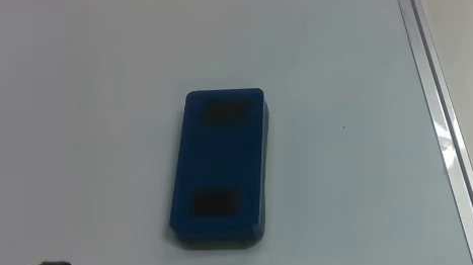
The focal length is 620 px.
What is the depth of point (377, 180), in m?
0.41
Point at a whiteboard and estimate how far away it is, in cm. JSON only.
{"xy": [123, 28], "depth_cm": 50.8}
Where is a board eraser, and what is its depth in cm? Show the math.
Location: (220, 167)
Edge pixels: (176, 166), (264, 169)
Apparent size = √((264 − 176)² + (169 − 166)²) = 88 px
True size ≈ 5.7 cm
Depth = focal length × true size / apparent size = 620 × 5.7 / 88 = 40.2 cm
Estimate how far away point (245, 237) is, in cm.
37.7
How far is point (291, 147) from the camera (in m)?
0.43
